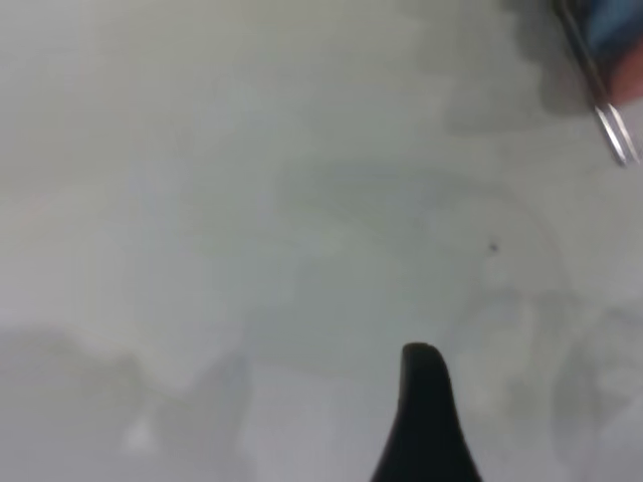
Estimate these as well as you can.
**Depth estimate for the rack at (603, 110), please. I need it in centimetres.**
44.4 centimetres

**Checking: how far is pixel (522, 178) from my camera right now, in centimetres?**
39.6 centimetres

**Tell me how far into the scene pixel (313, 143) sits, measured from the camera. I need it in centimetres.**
32.2 centimetres

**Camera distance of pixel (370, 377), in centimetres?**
31.2 centimetres

